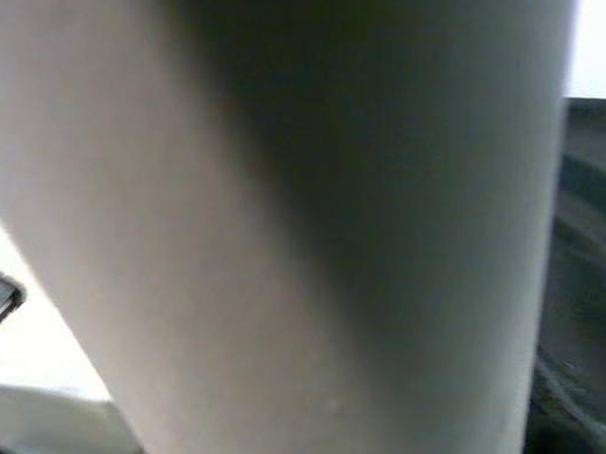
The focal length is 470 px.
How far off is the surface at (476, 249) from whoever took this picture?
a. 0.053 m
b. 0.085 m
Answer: a
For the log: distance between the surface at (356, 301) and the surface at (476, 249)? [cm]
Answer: 1.5 cm
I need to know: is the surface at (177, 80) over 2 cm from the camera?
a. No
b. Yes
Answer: b
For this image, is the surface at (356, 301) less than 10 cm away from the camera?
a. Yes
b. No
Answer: a
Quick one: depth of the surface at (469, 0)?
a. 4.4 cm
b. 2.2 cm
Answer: a
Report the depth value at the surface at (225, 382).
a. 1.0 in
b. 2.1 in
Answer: b
